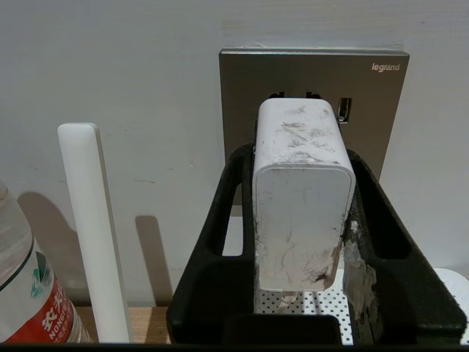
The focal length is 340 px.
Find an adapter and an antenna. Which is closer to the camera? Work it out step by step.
Adapter: at (303, 196), depth ≈ 10.0 cm
Antenna: at (90, 228), depth ≈ 13.1 cm
Depths: 10.0 < 13.1
Answer: adapter
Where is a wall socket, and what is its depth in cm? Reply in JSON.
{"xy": [312, 78], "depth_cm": 15.1}
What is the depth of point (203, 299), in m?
0.068
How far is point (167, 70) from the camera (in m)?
0.159
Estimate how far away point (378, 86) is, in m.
0.155
